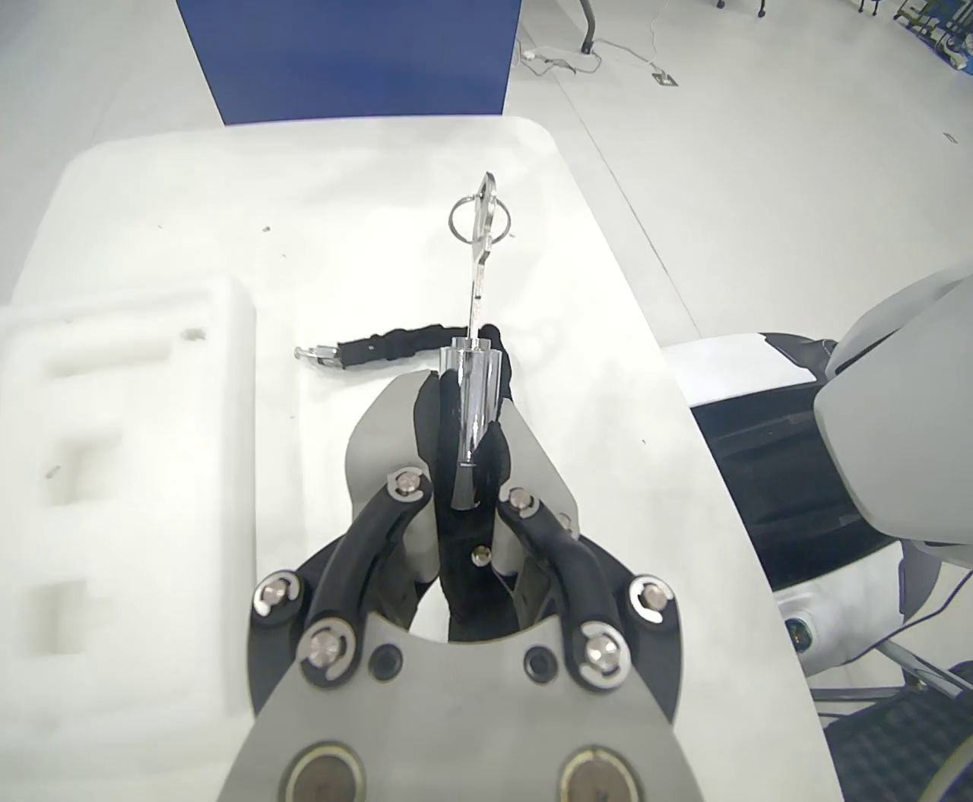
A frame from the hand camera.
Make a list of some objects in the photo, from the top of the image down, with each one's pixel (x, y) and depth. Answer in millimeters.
1. black strap: [395, 344], 304 mm
2. white foam tray: [127, 543], 212 mm

